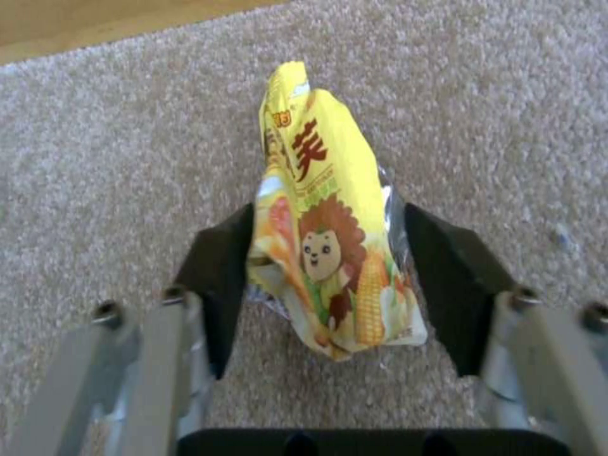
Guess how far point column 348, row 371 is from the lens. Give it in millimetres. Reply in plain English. Measured from the camera, point column 348, row 371 is 169 mm away.
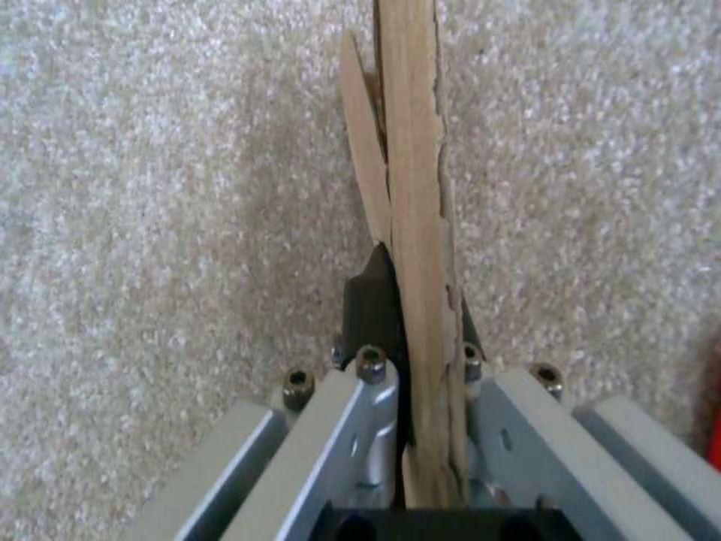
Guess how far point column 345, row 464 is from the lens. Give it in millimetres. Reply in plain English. Measured from the camera, point column 345, row 464 is 77 mm away.
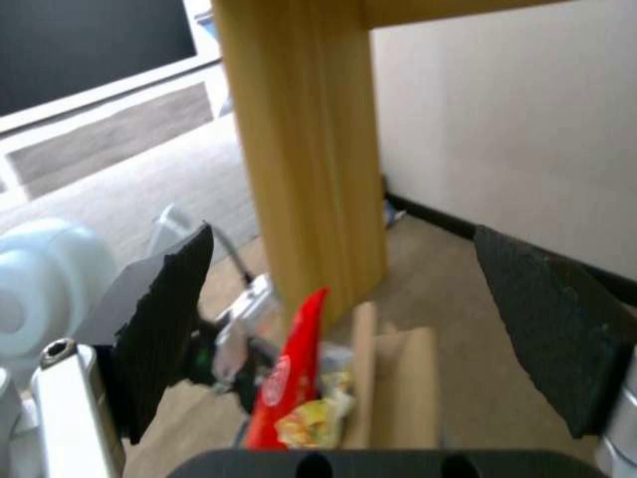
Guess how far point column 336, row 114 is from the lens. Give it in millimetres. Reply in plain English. Measured from the camera, point column 336, row 114 is 828 mm away.
